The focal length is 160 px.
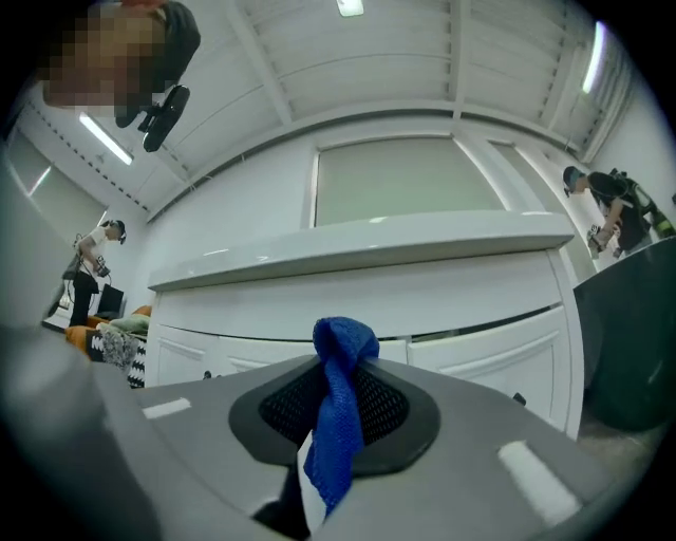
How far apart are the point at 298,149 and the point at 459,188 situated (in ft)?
5.174

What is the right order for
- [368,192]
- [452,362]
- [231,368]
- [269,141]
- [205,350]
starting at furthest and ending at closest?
[269,141] → [368,192] → [205,350] → [231,368] → [452,362]

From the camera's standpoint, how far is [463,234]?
161 mm

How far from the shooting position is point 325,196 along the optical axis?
121.6 centimetres

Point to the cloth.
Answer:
(340, 424)

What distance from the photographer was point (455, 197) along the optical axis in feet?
3.170

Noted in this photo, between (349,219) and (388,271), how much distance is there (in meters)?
0.948

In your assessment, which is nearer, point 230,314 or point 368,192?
point 230,314

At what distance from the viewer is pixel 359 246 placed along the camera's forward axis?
0.181 meters

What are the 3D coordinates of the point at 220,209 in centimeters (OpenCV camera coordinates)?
(-116.3, -63.1, 130.7)

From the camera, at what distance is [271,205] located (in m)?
1.100

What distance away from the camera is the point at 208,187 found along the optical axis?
1.654 meters

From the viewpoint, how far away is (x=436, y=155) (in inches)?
46.17

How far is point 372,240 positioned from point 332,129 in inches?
80.44

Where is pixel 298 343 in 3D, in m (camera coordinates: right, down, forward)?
(-0.051, 0.090, 0.191)

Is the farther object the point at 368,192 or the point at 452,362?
the point at 368,192

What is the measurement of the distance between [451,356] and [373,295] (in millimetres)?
119

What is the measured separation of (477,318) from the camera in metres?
0.154
